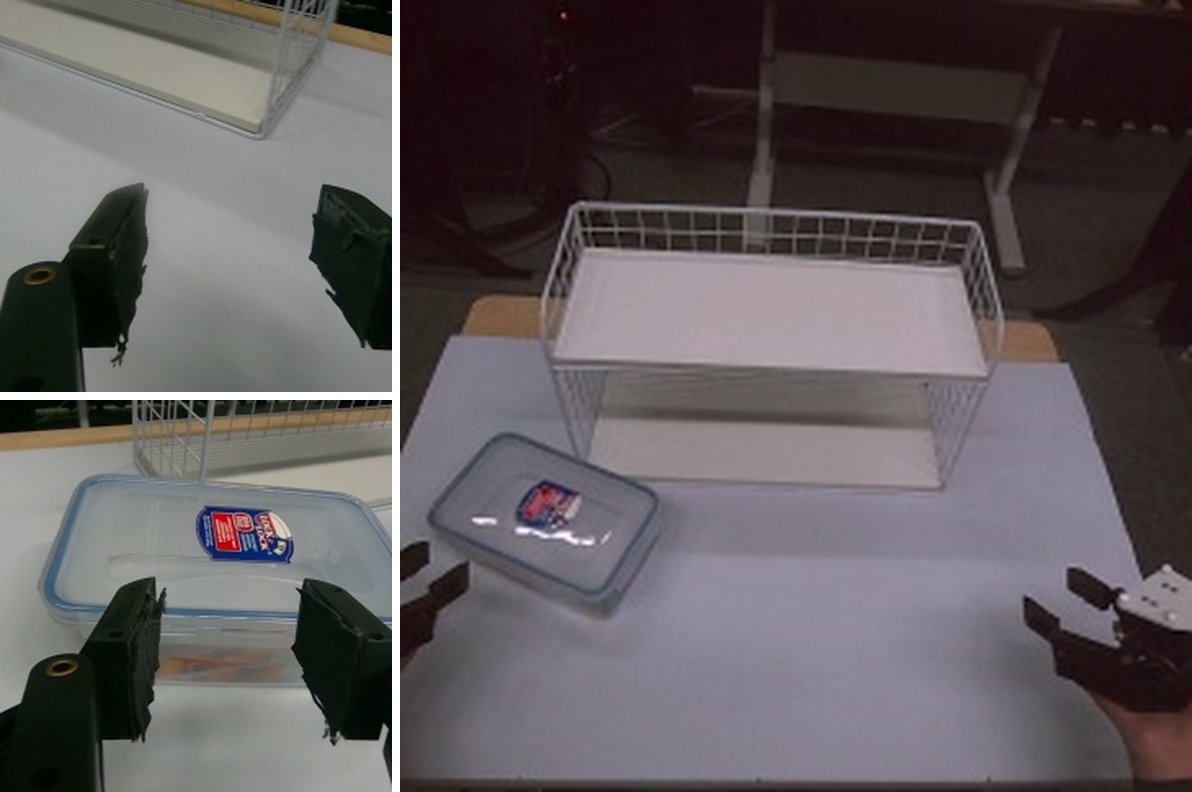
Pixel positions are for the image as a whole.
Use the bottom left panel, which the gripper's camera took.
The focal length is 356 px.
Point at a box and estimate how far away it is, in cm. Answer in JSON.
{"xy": [234, 564], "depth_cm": 18.4}
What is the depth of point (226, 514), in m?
0.202
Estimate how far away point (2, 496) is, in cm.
32.3
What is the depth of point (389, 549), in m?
0.210
